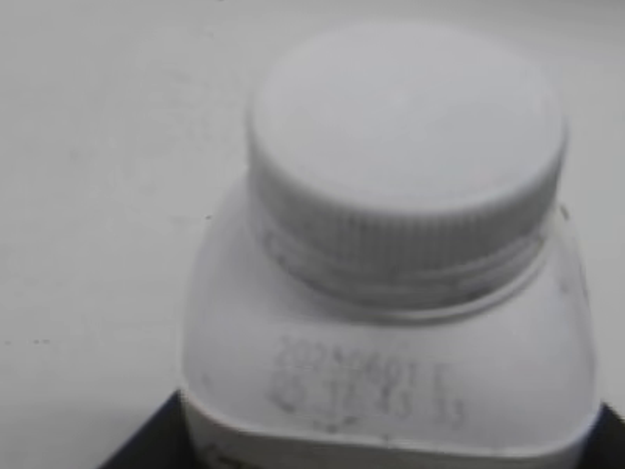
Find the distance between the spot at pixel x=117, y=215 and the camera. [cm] 24.0 centimeters
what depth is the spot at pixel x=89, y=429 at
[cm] 18.9 centimeters
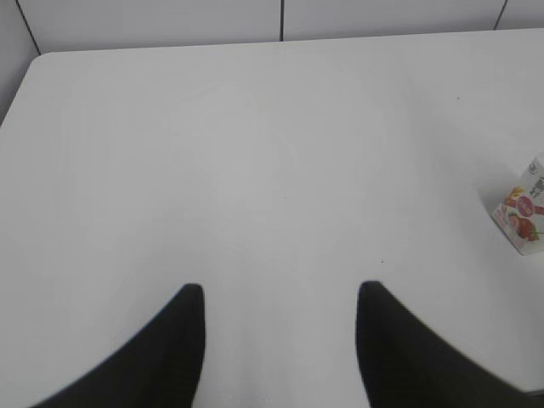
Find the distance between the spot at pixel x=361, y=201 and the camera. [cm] 45.9 centimeters
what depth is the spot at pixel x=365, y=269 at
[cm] 40.3 centimeters
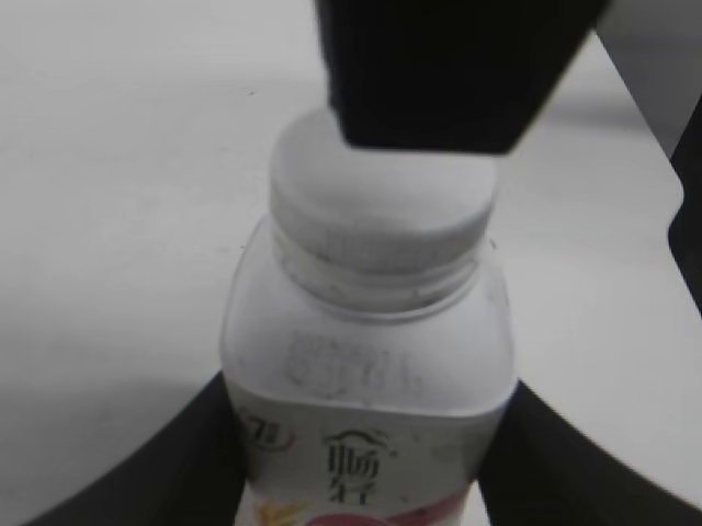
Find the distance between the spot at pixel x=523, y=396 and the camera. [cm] 10.0 centimeters
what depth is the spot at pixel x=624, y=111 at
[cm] 33.3 centimeters
